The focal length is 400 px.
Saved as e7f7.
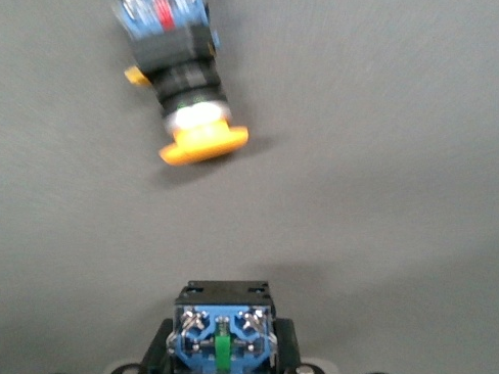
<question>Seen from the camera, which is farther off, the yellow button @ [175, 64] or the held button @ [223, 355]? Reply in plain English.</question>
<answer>Ranking the yellow button @ [175, 64] and the held button @ [223, 355] by depth, the farther comes out as the yellow button.</answer>
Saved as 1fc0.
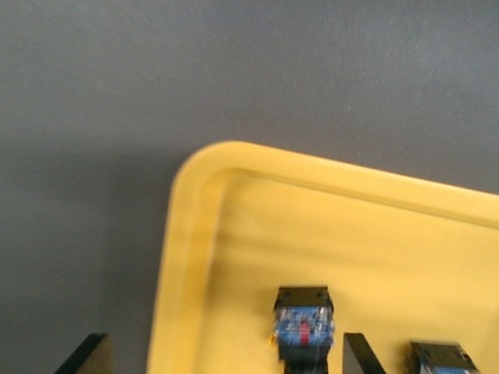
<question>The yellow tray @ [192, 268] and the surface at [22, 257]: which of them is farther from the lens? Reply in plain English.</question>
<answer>From the camera's viewpoint, the farther of the yellow tray @ [192, 268] and the surface at [22, 257] is the surface at [22, 257].</answer>
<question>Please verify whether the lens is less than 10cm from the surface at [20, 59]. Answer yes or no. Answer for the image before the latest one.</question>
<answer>no</answer>
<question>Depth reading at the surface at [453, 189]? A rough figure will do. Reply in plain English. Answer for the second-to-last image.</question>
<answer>The distance from the camera to the surface at [453, 189] comes out to 20cm.</answer>
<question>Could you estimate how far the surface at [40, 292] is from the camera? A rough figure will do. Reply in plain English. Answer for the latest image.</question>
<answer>In camera coordinates, the surface at [40, 292] has a depth of 28cm.</answer>
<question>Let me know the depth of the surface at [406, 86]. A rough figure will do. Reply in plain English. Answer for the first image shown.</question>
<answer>The range from the camera to the surface at [406, 86] is 19cm.</answer>
